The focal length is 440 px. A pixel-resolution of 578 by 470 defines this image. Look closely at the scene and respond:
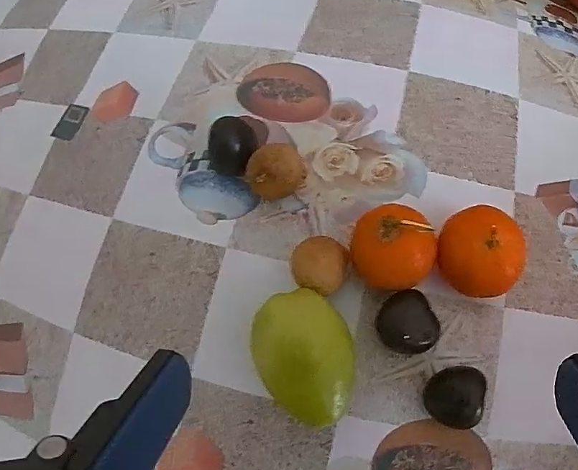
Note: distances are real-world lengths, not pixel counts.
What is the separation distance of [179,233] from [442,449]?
0.156 m

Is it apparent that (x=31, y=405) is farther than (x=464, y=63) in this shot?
No

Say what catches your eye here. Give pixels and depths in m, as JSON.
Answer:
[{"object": "green mango", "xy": [301, 353], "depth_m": 0.153}, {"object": "patterned tablecloth", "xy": [454, 127], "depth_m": 0.218}]

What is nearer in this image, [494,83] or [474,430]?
[474,430]

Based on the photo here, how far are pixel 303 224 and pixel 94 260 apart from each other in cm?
10.8

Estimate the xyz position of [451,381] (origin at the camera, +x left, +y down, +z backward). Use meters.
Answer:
(-0.062, 0.058, -0.159)

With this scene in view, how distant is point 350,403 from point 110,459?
124 mm

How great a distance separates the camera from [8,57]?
0.274 meters

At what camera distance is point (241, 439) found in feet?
0.574

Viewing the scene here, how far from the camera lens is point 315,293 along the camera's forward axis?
0.168 meters

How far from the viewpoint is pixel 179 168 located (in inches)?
8.87

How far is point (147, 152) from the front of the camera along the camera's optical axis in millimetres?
231

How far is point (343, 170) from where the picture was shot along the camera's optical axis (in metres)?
0.216

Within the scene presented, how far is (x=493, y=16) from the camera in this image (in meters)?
0.244

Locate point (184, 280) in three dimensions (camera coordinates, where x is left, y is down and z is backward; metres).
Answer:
(0.049, 0.021, -0.203)

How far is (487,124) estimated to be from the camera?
21.6 cm

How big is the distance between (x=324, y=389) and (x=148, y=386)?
7.7cm

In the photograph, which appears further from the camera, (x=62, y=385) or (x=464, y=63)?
(x=464, y=63)
